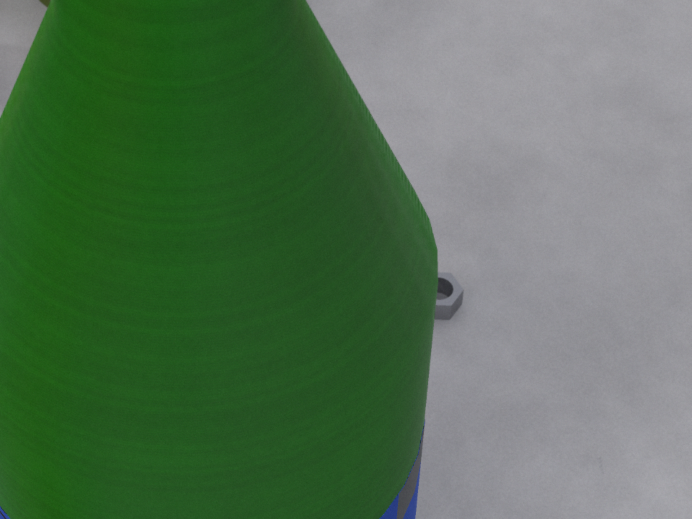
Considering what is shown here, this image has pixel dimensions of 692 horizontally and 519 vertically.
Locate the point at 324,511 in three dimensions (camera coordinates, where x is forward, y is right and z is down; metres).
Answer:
(0.258, -0.003, 0.038)

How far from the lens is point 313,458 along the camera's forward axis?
246 mm

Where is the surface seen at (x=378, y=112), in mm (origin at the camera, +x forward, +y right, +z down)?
(559, 11, -48)

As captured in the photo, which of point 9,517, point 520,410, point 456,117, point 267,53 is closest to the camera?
point 267,53

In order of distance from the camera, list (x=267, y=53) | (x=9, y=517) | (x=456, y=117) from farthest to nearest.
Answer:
(x=456, y=117) → (x=9, y=517) → (x=267, y=53)

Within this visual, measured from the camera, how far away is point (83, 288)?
0.23 meters

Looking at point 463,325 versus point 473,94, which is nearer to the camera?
point 463,325

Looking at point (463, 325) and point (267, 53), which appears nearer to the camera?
point (267, 53)

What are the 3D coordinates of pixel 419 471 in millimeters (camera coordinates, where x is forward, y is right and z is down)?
(294, 13, 37)

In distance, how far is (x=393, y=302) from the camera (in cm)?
24.6

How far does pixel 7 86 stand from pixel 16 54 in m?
0.02

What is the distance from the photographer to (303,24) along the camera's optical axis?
225mm

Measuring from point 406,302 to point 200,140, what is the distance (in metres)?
0.05

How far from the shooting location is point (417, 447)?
280mm

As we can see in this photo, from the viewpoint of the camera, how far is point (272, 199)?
0.737ft

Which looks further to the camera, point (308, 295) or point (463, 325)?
point (463, 325)

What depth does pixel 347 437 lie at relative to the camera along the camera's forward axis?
24.8 cm

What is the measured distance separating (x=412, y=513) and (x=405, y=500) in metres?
0.01

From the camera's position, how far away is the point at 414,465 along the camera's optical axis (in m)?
0.28

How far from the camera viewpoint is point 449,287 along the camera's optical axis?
0.50 meters

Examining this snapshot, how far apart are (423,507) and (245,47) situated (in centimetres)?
26.0

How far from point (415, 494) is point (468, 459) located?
17.3cm

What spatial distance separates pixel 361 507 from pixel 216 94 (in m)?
0.08
